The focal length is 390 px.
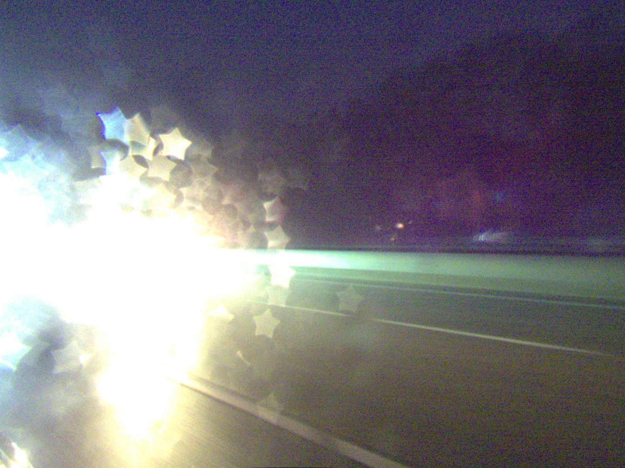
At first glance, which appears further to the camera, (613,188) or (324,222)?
(324,222)

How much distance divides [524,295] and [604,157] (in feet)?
118

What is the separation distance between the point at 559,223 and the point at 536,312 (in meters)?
31.3

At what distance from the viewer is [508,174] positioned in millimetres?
38278

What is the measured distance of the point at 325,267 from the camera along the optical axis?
556 inches

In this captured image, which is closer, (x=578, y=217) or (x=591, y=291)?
(x=591, y=291)

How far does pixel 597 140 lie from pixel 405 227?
18877 millimetres

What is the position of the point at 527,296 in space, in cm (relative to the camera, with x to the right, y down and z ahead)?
(531, 150, 989)

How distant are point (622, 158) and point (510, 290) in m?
43.4

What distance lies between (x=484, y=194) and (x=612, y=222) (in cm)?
1057

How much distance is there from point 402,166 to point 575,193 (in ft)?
92.5

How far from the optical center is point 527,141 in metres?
49.4

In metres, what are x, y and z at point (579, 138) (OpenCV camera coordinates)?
(30.64, -10.67, 45.96)

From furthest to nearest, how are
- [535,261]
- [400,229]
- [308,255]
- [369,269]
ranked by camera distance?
[400,229] > [308,255] > [369,269] > [535,261]

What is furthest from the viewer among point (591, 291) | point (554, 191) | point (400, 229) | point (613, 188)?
point (400, 229)

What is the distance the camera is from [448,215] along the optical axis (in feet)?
135

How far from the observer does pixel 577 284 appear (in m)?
9.38

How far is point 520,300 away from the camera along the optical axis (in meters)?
8.72

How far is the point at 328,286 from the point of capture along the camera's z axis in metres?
11.2

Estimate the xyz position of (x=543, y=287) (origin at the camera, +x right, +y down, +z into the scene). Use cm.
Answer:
(561, 127, 971)

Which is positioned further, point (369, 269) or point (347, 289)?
point (369, 269)

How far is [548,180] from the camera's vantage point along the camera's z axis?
1473 inches

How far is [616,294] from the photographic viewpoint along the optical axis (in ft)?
28.9
